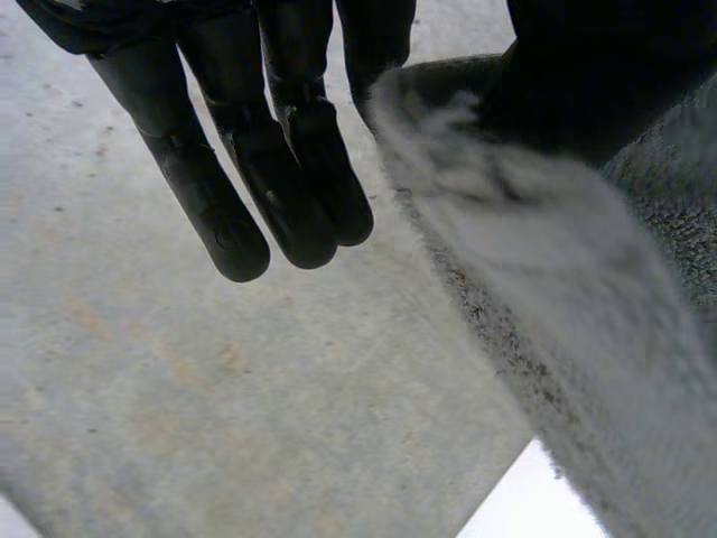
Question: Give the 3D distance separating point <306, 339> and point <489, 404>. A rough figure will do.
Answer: approximately 29 cm

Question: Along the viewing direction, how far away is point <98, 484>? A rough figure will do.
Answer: approximately 58 cm

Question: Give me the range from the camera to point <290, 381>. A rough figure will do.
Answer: approximately 63 cm

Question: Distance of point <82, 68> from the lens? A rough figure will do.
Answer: approximately 69 cm

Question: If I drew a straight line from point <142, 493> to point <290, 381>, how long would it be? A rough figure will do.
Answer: approximately 24 cm

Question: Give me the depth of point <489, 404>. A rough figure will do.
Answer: approximately 66 cm

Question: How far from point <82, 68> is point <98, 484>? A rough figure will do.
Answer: approximately 62 cm

